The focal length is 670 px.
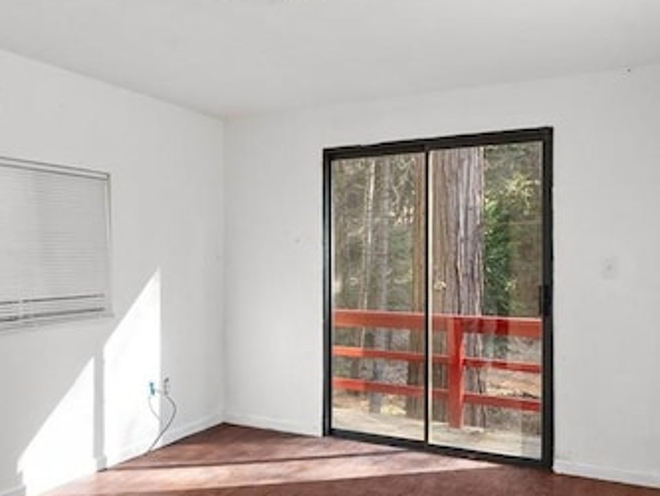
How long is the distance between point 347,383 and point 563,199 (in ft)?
6.68

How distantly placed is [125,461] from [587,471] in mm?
2971

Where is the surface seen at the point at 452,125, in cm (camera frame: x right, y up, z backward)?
(82, 82, -465)

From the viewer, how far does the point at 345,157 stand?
509 centimetres

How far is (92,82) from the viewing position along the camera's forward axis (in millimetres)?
4189

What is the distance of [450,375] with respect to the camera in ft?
15.4

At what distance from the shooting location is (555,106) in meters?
4.39

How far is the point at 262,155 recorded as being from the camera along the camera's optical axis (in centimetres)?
535

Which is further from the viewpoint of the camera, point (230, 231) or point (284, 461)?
point (230, 231)

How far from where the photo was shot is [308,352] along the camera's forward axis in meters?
5.17

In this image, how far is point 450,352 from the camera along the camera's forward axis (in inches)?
184

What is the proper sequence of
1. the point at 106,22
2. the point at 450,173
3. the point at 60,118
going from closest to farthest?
the point at 106,22, the point at 60,118, the point at 450,173

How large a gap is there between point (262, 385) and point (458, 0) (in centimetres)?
337

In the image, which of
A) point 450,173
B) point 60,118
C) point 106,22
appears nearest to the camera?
point 106,22

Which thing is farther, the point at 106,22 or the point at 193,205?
the point at 193,205

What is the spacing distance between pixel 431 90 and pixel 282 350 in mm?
2243

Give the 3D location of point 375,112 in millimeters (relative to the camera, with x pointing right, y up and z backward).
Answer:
(320, 979, -4919)

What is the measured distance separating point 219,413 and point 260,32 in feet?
10.6

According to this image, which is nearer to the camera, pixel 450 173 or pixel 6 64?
pixel 6 64

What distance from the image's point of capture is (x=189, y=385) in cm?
508

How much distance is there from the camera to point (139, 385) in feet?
15.0

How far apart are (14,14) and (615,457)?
414cm

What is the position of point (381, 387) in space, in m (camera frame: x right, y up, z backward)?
(0.37, -1.04, -4.98)
